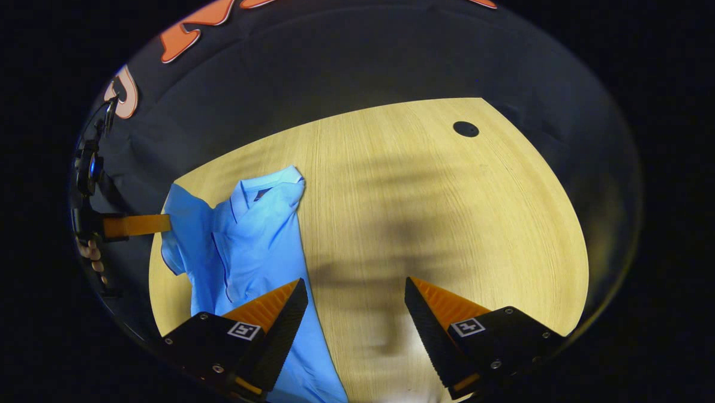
- For this image, determine the depth of the table at (445, 221). Measure in millimetres. Number only.
= 239
- Point to the shirt, then give the depth in millimetres.
= (254, 245), 279 mm
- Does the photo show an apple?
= no
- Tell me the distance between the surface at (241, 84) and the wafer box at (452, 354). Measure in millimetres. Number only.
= not found
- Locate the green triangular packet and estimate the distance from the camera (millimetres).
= no green triangular packet visible
